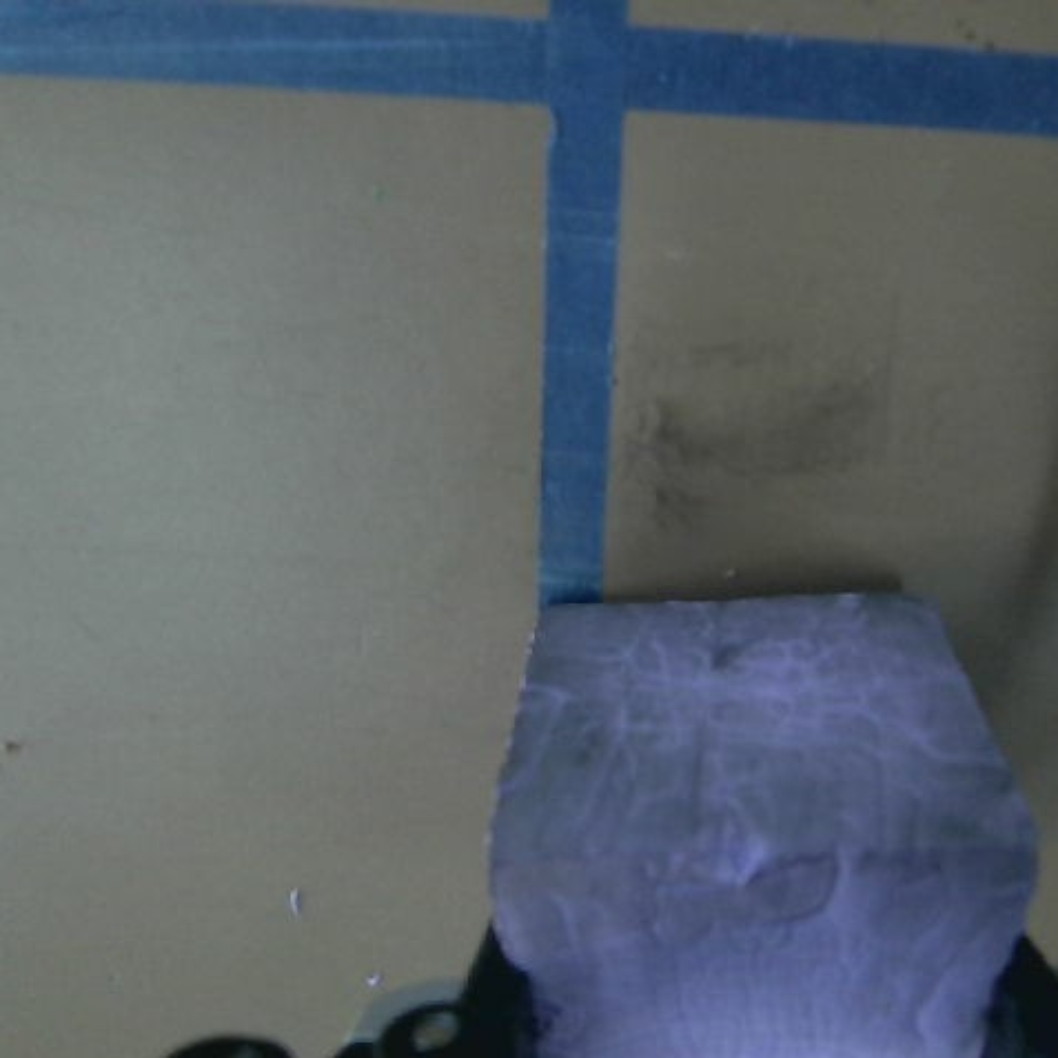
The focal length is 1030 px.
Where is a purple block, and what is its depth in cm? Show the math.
Position in the image: (761, 859)
Endpoints: (493, 829), (1034, 829)
Span in pixels = 1034 - 493 = 541 px
True span ≈ 6.2 cm
Distance from the camera = focal length × true span / span in pixels = 1030 × 6.2 / 541 = 11.8 cm
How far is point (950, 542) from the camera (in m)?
0.16
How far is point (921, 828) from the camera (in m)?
0.12
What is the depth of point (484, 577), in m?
0.16
